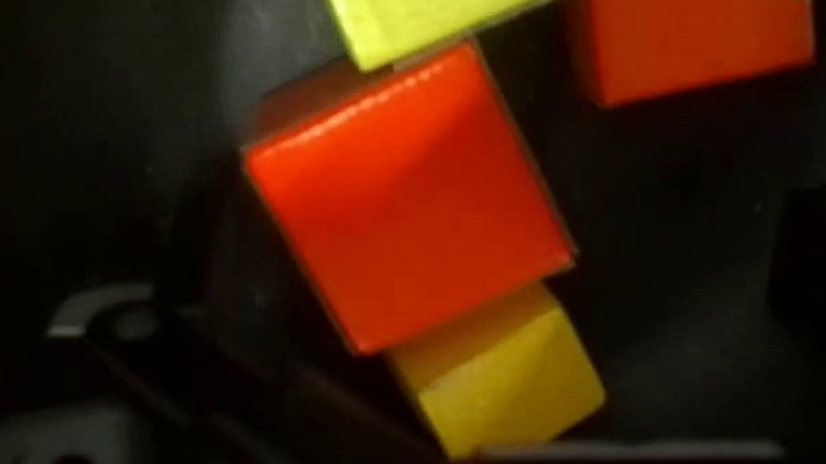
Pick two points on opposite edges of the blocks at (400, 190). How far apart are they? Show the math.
True span ≈ 3.6 cm
Edge pixels: (288, 244), (520, 134)
Span in the image = √((520 − 288)² + (244 − 134)²) = 257 px
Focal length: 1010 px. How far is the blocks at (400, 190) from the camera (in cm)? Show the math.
Distance = focal length × true span / span in the image = 1010 × 3.6 / 257 = 14.1 cm
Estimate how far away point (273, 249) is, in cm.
17.5
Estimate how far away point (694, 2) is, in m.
0.144
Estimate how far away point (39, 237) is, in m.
0.142
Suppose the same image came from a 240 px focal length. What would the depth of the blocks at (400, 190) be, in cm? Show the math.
Distance = focal length × true span / span in the image = 240 × 3.6 / 257 = 3.4 cm
